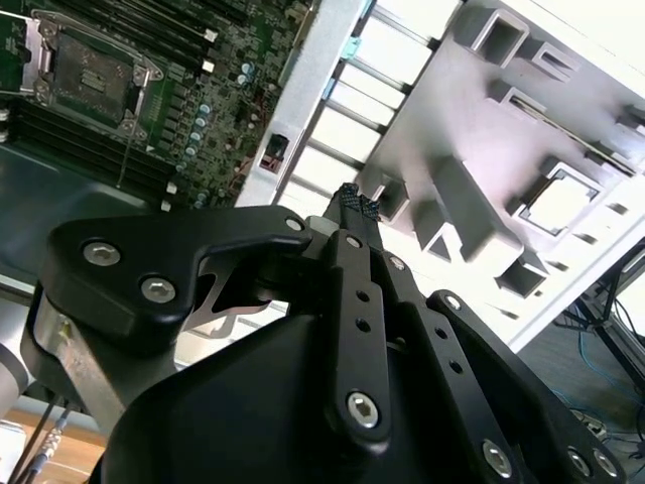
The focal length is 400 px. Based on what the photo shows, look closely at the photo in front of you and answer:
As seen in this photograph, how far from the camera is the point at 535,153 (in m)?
0.359

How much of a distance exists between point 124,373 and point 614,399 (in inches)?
89.48

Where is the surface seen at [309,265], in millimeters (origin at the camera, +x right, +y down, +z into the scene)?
(-3, 7, 109)

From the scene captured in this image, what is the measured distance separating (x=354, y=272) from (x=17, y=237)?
0.286 meters

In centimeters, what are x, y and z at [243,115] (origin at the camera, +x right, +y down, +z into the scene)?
(-6.5, -10.5, 33.5)

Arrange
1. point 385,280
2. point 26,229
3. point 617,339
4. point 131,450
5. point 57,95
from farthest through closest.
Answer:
point 617,339 → point 57,95 → point 26,229 → point 385,280 → point 131,450

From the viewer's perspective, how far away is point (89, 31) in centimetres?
30.6

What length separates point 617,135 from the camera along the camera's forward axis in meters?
0.347

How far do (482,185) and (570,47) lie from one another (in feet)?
0.419

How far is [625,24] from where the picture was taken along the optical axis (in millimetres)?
307

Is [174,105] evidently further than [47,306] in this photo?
Yes

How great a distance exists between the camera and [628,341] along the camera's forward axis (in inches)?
41.84

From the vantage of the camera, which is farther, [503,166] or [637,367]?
[637,367]

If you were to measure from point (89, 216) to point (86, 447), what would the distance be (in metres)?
0.709

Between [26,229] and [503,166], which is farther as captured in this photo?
[503,166]

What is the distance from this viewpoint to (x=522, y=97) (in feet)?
1.024

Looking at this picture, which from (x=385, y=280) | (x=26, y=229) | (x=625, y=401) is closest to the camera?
(x=385, y=280)

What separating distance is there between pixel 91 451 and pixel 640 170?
1014 mm

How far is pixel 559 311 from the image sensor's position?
0.464m

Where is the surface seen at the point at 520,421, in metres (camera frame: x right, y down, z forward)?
(0.045, 0.041, 0.089)

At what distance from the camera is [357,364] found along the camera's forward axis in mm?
72

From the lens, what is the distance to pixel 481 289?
1.481 feet

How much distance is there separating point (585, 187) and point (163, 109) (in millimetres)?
379
